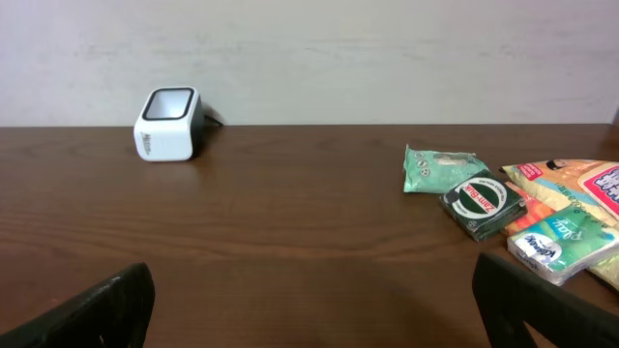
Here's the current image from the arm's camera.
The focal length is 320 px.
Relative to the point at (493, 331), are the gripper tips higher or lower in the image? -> In the image, the gripper tips appear higher than the point at (493, 331).
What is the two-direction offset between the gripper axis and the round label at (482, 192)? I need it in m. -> The in-plane displacement from the gripper axis to the round label at (482, 192) amounts to 0.198 m right and 0.097 m down.
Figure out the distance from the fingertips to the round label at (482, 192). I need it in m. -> The Euclidean distance from the gripper fingertips to the round label at (482, 192) is 0.328 m.
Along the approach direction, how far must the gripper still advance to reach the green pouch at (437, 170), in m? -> Along the gripper's pointing direction, the green pouch at (437, 170) lies ahead of the fingertips by 0.303 m.
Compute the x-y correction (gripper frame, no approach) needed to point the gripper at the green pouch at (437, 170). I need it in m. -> To center the green pouch at (437, 170) on the tool axis, the gripper moves 0.169 m right and 0.096 m down.
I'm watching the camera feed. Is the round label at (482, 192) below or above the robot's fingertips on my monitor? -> In the photo, the round label at (482, 192) is above the robot's fingertips.
